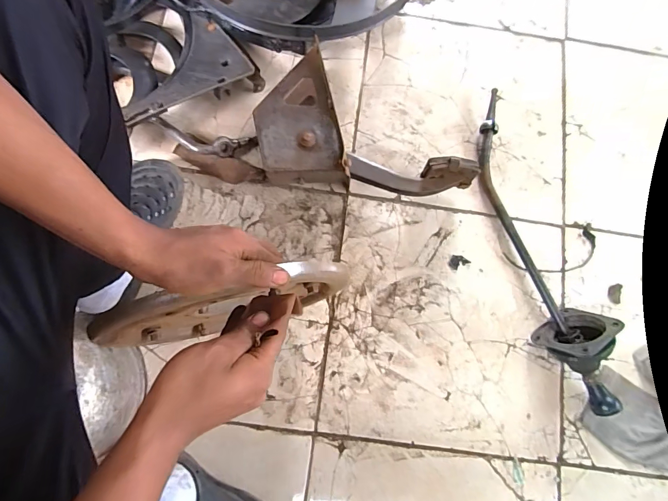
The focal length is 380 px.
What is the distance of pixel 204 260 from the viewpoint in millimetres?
318

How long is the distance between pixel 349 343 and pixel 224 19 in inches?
23.65

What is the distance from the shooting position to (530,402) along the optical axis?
0.628m

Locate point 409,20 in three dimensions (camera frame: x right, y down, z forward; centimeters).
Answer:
(15.2, -46.3, 77.7)

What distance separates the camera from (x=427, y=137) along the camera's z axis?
72.2 cm

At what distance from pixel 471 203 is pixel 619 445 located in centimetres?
45.1

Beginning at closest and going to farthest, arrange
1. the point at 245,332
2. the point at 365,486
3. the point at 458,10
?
1. the point at 245,332
2. the point at 365,486
3. the point at 458,10

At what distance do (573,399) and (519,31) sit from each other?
0.689m

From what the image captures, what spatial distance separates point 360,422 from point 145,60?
0.727 metres

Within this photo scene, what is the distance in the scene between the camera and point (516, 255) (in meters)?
0.676

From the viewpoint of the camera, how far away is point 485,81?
0.743 meters

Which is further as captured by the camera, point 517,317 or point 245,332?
point 517,317

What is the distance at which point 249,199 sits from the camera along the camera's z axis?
0.686 meters

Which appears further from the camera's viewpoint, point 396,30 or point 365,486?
point 396,30

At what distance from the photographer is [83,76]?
336mm

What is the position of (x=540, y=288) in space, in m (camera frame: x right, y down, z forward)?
(0.356, 0.066, 0.664)

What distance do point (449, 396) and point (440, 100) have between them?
0.536 meters

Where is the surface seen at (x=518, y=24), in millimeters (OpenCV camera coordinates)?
(365, -448, 763)

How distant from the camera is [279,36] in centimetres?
66.1

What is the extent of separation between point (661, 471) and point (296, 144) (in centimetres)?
77.6

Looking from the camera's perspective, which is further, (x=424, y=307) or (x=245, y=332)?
(x=424, y=307)

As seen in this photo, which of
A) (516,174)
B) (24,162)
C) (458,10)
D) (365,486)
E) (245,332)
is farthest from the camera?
(458,10)

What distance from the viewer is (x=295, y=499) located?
0.597 metres
